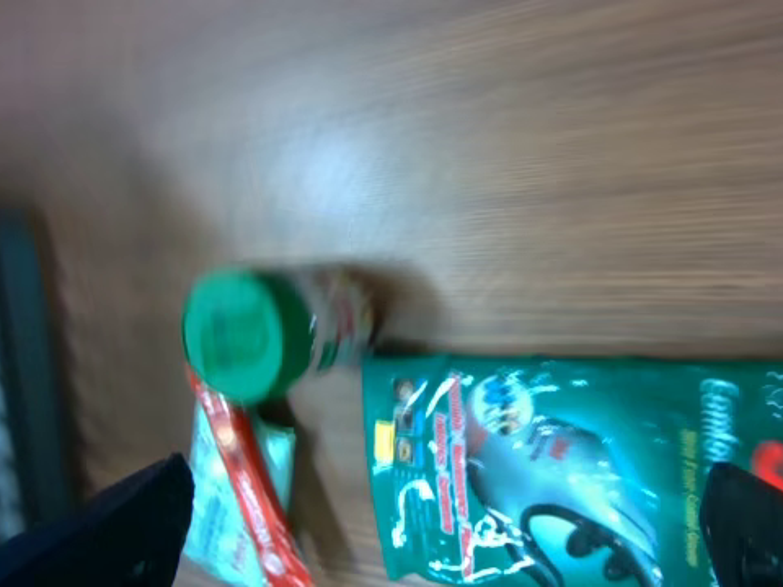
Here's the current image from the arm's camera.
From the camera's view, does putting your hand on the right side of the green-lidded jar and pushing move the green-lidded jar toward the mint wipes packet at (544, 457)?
no

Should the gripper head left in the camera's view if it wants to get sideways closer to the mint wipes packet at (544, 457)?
no

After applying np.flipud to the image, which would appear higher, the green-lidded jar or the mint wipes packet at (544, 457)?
the mint wipes packet

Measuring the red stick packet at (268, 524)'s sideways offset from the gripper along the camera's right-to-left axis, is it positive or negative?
positive

